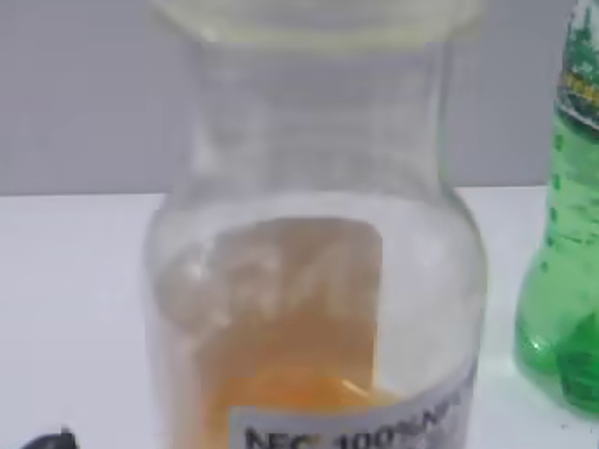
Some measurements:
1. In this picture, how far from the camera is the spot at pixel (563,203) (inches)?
10.6 in
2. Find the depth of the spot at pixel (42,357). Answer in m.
0.298 m
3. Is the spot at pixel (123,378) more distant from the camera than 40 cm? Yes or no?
no
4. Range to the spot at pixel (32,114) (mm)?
391 mm
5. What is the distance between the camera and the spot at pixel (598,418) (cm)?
27.8 cm
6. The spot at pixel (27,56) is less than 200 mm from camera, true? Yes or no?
no
